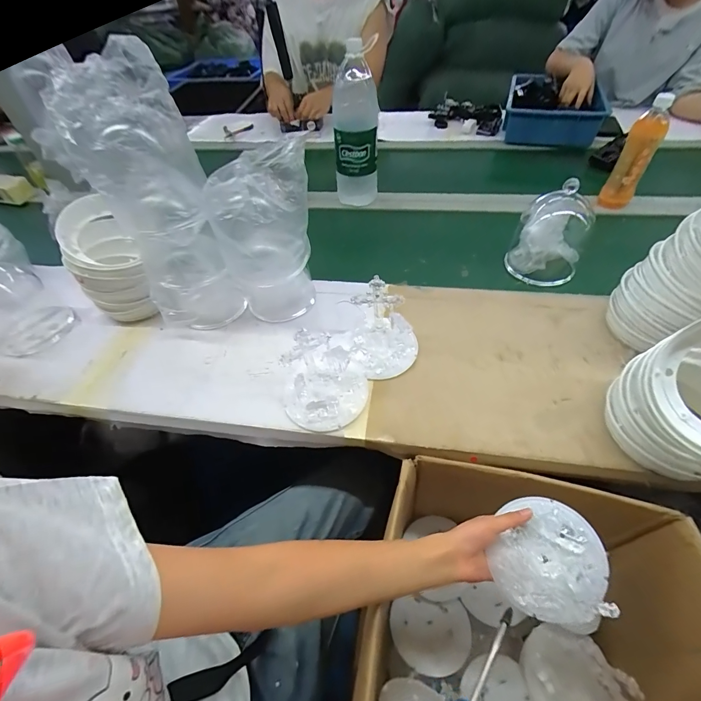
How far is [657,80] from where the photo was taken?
1075 millimetres

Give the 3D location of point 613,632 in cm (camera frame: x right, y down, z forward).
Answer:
(39.6, 42.5, 53.6)

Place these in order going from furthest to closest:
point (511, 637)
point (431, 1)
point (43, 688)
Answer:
point (431, 1) > point (511, 637) > point (43, 688)

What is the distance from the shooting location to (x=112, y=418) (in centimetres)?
57.3

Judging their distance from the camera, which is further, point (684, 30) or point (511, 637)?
point (684, 30)

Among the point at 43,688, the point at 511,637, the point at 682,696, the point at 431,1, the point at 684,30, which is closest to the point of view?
the point at 43,688

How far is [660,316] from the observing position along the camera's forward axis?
500 mm

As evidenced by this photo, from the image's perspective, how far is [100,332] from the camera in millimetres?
686

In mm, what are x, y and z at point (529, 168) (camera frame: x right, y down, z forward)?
(517, -527, 1029)

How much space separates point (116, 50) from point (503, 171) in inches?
38.13

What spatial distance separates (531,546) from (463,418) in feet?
0.569

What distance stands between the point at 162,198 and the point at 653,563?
85.3 cm

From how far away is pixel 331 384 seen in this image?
1.790 feet

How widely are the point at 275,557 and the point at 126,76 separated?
0.591 m

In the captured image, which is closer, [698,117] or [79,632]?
[79,632]

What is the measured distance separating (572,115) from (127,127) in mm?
1015

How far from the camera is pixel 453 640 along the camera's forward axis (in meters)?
0.585

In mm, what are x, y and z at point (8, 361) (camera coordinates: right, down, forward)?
(-630, 20, 655)

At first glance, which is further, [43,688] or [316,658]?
[316,658]

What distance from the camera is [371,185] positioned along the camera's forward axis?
2.799ft

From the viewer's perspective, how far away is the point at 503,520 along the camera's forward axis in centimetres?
43.6

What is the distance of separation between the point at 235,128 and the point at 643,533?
5.411 feet

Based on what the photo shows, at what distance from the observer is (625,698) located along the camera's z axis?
1.557ft
